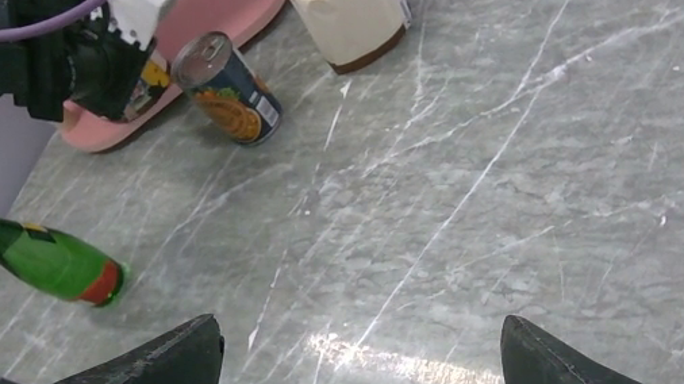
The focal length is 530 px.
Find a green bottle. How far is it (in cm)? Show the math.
Position in the image: (50, 260)
Edges: (16, 277), (37, 226)
Size in pixels = sqrt((37 - 16)**2 + (277 - 226)**2) = 55 px
Physical size ~ 5.5 cm
Depth = focal length * physical size / size in pixels = 530 * 5.5 / 55 = 53.0 cm
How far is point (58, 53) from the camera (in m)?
0.430
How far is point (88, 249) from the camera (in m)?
0.577
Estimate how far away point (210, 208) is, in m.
0.613
